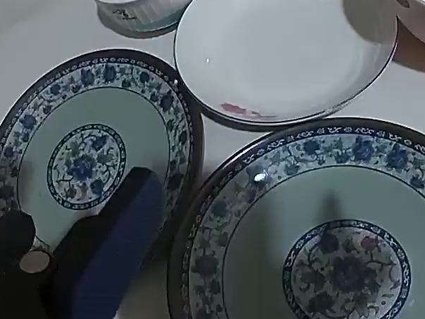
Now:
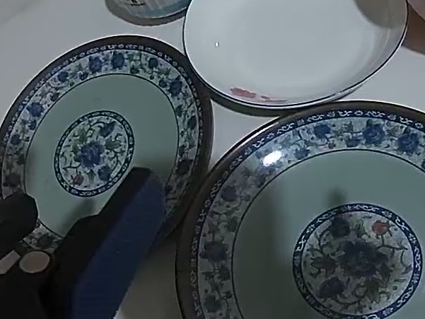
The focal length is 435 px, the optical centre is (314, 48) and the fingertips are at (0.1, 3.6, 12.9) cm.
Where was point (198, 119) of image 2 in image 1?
[189, 135]
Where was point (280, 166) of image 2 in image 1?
[270, 181]
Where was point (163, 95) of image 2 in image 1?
[155, 109]
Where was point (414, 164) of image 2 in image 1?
[402, 180]
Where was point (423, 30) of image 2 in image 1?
[414, 45]
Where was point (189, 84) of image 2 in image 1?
[180, 99]
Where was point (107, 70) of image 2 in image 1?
[99, 83]
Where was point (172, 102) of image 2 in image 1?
[164, 116]
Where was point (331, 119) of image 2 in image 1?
[320, 136]
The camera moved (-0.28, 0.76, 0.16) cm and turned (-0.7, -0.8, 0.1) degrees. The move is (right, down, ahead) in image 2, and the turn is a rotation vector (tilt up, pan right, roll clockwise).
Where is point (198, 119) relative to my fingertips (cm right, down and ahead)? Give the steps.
Match in image 1: (189, 135)
Lens distortion: too large to triangulate
Depth by eye ≈ 28.5 cm
Right of the camera ≈ -7.9 cm
Down from the camera ≈ 4.8 cm
Offset = (right, down, depth) − fingertips = (-7.9, 4.8, 28.5) − (0.1, 3.6, 12.9) = (-8.0, 1.2, 15.6) cm
Is that point where the fingertips would close? no
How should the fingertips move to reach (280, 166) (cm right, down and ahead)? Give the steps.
Match in image 1: (270, 181)
Lens distortion: too large to triangulate
Depth by eye ≈ 26.5 cm
Right of the camera ≈ -2.1 cm
Down from the camera ≈ 7.4 cm
Offset = (right, down, depth) − fingertips = (-2.1, 7.4, 26.5) − (0.1, 3.6, 12.9) = (-2.2, 3.8, 13.6) cm
Is that point where the fingertips would close? no
